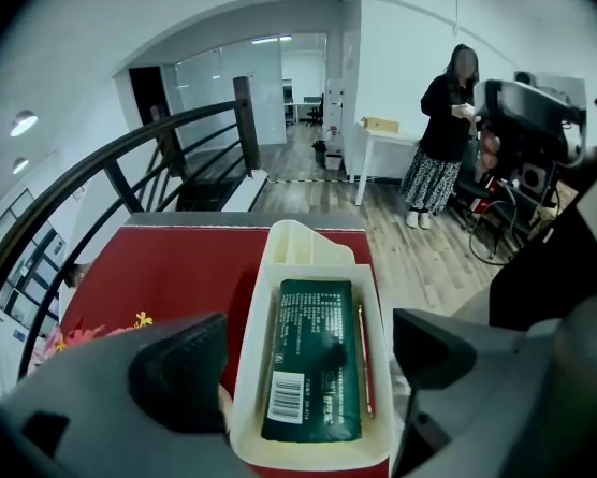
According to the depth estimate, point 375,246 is 128 centimetres from the camera.
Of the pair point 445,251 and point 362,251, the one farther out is point 445,251.
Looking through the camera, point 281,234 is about 22 centimetres away.
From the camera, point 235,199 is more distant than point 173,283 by 157 centimetres.
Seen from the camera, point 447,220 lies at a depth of 142 centimetres.
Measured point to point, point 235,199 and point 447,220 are 252 centimetres apart.
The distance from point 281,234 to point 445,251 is 167 centimetres.
